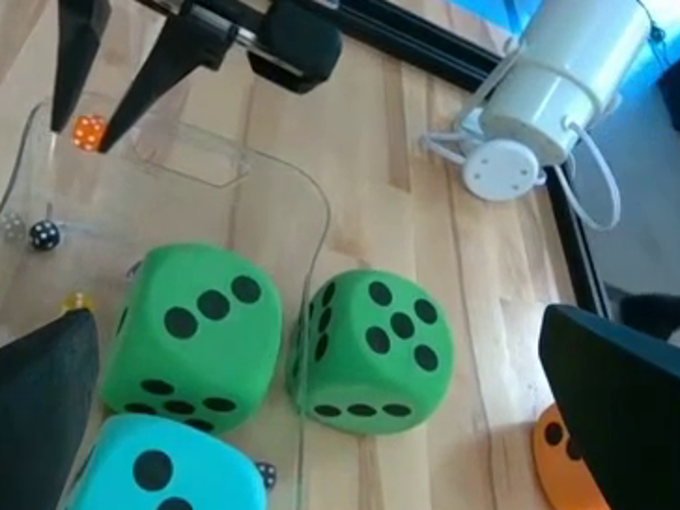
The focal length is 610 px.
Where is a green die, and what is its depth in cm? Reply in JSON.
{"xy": [189, 372], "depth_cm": 28.8}
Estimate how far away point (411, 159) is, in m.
0.595
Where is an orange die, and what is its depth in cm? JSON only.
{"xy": [570, 488], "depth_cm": 41.5}
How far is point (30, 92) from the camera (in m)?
0.444
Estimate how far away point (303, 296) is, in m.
0.445
